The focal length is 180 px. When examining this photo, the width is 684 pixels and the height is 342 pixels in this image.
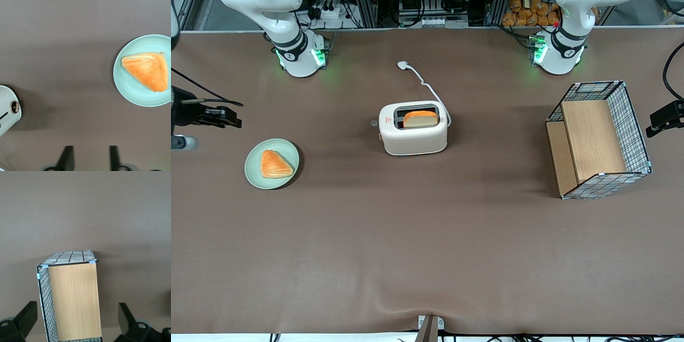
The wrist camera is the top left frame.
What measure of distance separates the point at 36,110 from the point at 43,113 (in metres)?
0.024

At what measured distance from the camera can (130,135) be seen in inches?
22.14

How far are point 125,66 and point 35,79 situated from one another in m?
0.275

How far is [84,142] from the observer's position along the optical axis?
0.611 m

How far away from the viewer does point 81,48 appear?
0.497 metres

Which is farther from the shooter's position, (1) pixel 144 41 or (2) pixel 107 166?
(2) pixel 107 166

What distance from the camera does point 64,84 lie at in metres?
0.546

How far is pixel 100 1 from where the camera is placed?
17.47 inches

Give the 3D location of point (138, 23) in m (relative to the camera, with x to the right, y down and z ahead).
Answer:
(0.133, -0.157, 0.442)

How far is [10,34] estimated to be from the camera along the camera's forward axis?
1.722 feet

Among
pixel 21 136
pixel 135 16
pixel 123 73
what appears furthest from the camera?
pixel 21 136

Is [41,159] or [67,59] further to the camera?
[41,159]

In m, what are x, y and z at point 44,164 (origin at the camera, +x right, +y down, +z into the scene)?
(-0.153, 0.297, 0.686)

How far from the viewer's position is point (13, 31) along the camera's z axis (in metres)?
0.521

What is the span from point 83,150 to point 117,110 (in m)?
0.200

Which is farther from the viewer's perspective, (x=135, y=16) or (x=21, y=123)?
(x=21, y=123)

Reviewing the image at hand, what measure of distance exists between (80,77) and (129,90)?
0.477ft

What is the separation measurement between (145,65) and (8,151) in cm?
59.0

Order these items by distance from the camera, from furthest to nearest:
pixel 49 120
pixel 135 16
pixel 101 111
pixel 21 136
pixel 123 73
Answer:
pixel 21 136, pixel 49 120, pixel 101 111, pixel 123 73, pixel 135 16

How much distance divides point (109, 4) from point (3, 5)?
281 mm

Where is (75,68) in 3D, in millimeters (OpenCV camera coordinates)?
(-28, -49, 521)

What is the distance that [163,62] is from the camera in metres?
0.440

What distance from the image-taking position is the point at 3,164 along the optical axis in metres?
0.728
